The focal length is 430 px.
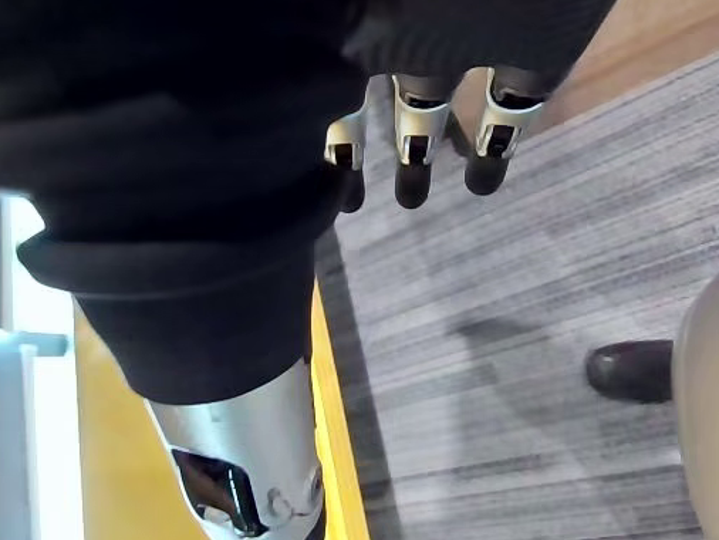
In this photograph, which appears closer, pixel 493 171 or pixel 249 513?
pixel 249 513

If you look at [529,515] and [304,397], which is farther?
[529,515]

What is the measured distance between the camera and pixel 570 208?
1.959ft

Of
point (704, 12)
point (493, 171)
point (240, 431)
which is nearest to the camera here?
point (240, 431)

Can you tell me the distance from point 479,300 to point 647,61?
368 mm

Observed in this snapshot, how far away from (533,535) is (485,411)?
6.30 inches

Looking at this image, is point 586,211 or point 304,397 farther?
point 586,211

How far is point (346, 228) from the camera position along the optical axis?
2.514ft

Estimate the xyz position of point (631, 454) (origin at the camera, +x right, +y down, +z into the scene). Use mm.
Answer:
(324, 219, 507)

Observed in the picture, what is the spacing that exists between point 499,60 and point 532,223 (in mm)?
589

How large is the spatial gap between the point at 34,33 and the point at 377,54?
4.1 cm

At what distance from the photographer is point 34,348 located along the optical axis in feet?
3.23

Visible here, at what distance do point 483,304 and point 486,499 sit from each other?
26.6 centimetres

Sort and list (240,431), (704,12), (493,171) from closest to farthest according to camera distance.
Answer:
(240,431) → (493,171) → (704,12)

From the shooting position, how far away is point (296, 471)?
0.220 ft

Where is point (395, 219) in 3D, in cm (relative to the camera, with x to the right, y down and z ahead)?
(6.0, -8.3, 72.2)

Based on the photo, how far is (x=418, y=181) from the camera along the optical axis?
0.20 meters

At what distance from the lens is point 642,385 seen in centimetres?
51.4

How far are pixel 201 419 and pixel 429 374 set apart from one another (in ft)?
2.02

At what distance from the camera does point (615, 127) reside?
1.942 feet

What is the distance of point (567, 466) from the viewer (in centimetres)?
53.4

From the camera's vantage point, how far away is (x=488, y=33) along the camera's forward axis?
64mm

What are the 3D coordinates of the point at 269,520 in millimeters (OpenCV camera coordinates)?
(-14, 40, 65)
